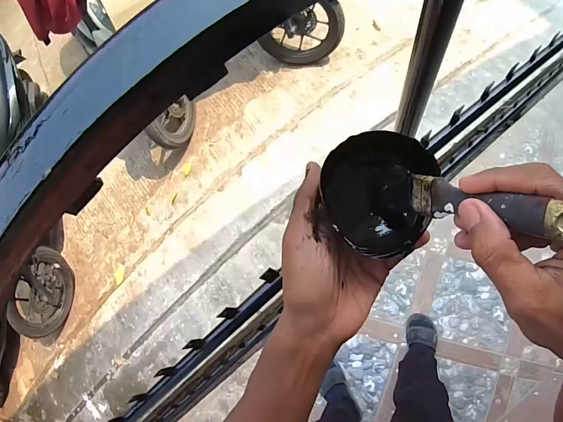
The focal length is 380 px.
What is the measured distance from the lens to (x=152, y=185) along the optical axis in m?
1.84

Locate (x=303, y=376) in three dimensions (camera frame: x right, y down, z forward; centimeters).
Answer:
(1.3, 12.7, 26.9)

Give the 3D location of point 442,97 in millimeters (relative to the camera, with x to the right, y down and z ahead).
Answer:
(719, -542, 1568)

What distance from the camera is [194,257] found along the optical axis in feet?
5.45

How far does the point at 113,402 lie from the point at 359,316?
1796 millimetres

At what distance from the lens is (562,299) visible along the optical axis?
0.430 feet

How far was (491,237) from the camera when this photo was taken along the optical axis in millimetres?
155

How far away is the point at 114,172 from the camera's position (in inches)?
72.45

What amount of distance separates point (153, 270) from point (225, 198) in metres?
0.48

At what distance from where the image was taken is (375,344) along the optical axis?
4.195 feet

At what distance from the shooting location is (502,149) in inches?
55.75

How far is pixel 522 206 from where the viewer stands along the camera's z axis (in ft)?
0.48

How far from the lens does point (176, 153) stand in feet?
6.13

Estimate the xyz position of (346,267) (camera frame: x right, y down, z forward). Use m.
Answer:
(0.050, 0.044, 0.285)
